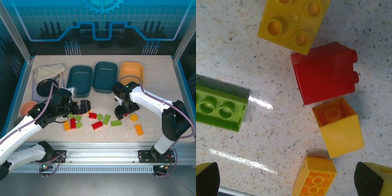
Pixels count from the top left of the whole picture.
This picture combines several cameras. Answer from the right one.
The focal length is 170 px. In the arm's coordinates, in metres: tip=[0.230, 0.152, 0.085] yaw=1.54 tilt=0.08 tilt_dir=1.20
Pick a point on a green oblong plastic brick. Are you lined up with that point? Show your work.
Green oblong plastic brick: pixel (207, 104)
Going straight down, the gripper lands at: (280, 105)
Gap right in the picture ≈ -0.062 m
Gap up in the picture ≈ 0.008 m
Picture right, in the arm's axes = (cos(yaw), sin(yaw)) = (cos(1.54), sin(1.54)) = (0.031, 1.000)
Picture up, in the arm's axes = (-sin(yaw), cos(yaw)) = (-1.000, 0.031)
Move = gap right × picture right + gap up × picture up = -0.062 × (0.031, 1.000) + 0.008 × (-1.000, 0.031) = (-0.010, -0.062) m
Goal = tip + move = (0.230, 0.152) + (-0.010, -0.062) = (0.220, 0.090) m
Length of the move = √((-0.010)² + (-0.062)²) = 0.063 m
Lined up (within 0.02 m)? 0.063 ≥ 0.02, so no
